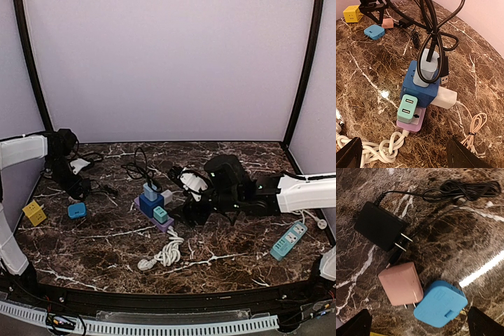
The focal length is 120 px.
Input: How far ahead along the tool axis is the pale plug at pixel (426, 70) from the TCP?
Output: The pale plug at pixel (426, 70): 3.3 inches.
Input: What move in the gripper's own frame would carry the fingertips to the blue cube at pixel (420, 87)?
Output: I'd say 1.0 inches to the right, 0.0 inches up and 4.2 inches forward.
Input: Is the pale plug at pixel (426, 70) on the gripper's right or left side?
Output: I'm going with right.
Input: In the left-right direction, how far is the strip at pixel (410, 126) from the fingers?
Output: I'd say 0.4 inches to the right.
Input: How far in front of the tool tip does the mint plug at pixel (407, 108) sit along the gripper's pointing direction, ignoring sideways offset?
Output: Approx. 3.6 inches.
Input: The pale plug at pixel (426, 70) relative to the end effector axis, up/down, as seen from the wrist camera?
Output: Go 1.5 inches up.
